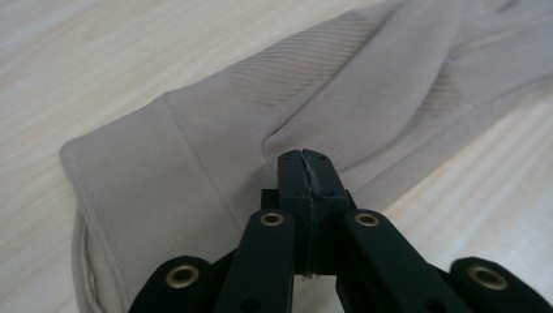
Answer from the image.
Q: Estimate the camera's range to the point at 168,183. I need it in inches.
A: 3.9 inches.
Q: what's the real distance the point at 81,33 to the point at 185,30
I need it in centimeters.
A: 6.0 centimeters.
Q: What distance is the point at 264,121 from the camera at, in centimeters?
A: 11.6 centimeters.
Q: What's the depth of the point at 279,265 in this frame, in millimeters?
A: 56 millimeters.
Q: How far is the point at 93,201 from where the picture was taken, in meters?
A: 0.097 meters.
